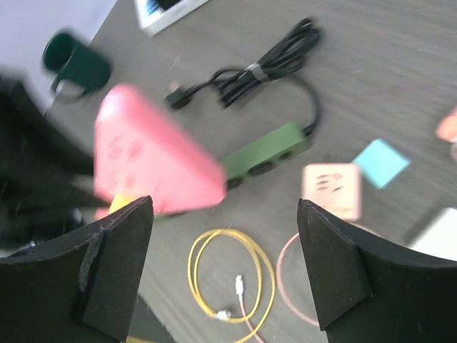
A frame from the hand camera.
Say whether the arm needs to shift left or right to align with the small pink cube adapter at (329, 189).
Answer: My answer: right.
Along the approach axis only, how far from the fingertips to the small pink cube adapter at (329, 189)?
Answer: 87 millimeters more.
